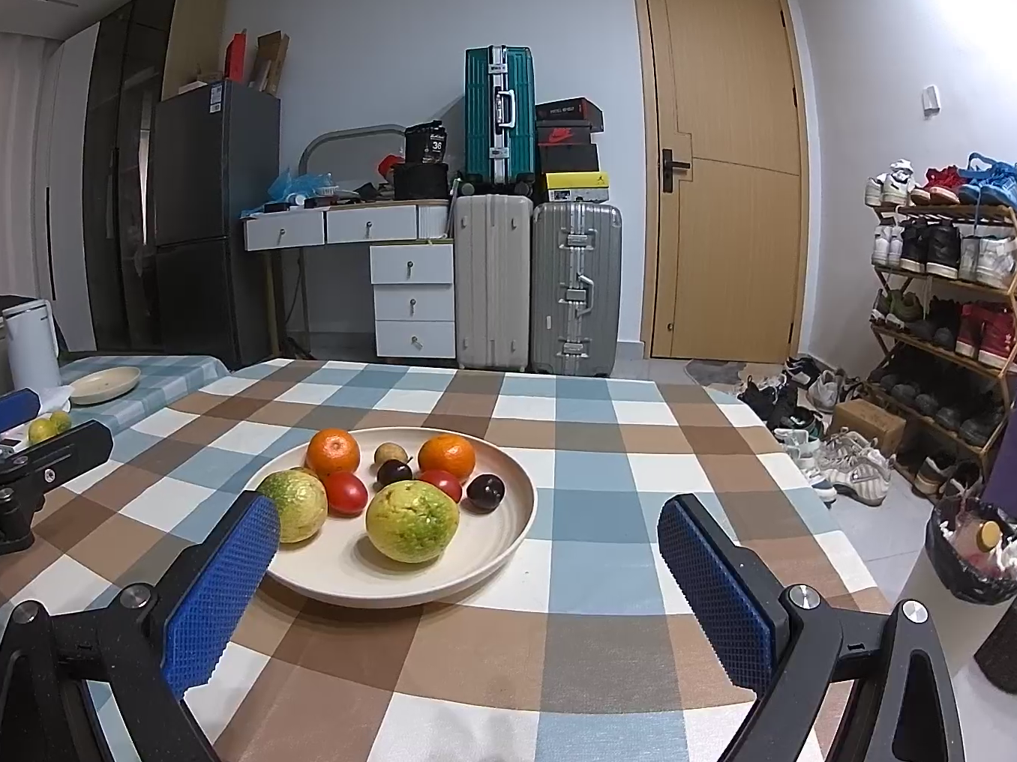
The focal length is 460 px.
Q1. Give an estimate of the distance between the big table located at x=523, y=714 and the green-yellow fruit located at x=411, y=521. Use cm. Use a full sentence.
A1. Going straight from the big table located at x=523, y=714 to the green-yellow fruit located at x=411, y=521 covers 12.1 centimetres.

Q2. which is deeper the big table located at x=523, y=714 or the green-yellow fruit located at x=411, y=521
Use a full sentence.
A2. Between the big table located at x=523, y=714 and the green-yellow fruit located at x=411, y=521, the one lying at greater depth is the green-yellow fruit.

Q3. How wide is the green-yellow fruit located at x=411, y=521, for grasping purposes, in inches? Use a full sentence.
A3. The green-yellow fruit located at x=411, y=521 measures 2.0 inches across.

